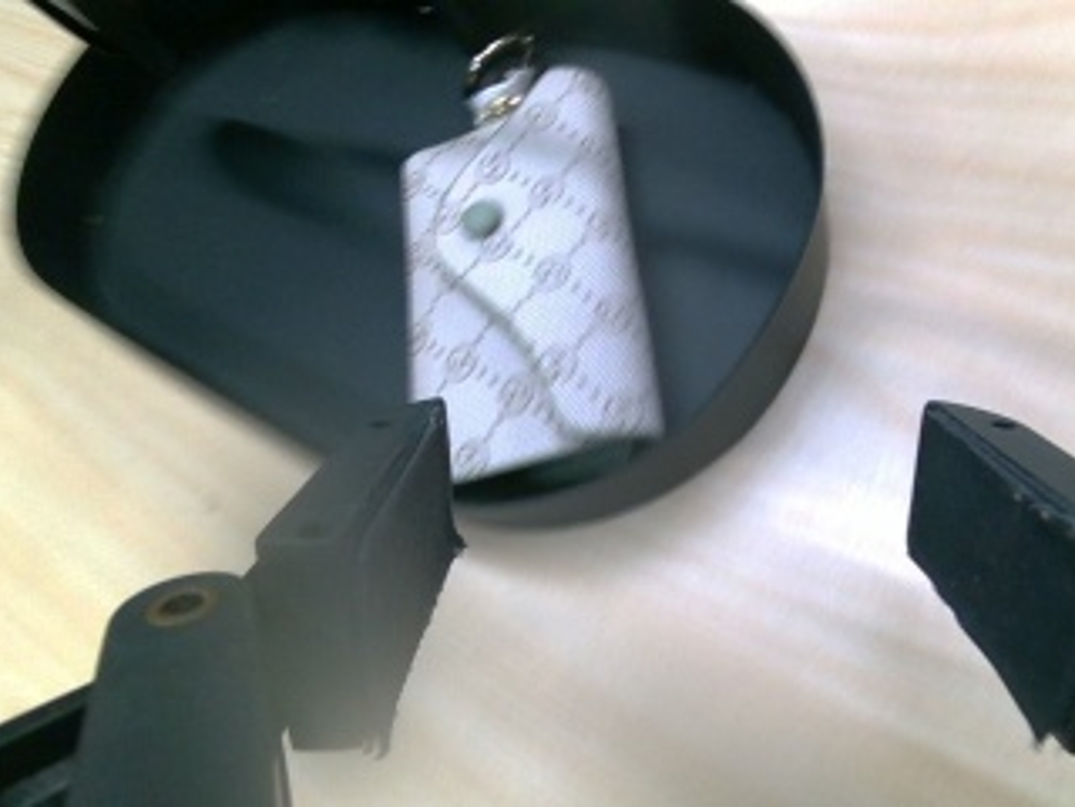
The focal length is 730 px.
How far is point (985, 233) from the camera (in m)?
0.17
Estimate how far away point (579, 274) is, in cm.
17.0
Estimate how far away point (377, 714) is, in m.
0.07
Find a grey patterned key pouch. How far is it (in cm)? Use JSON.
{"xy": [532, 344], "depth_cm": 16.4}
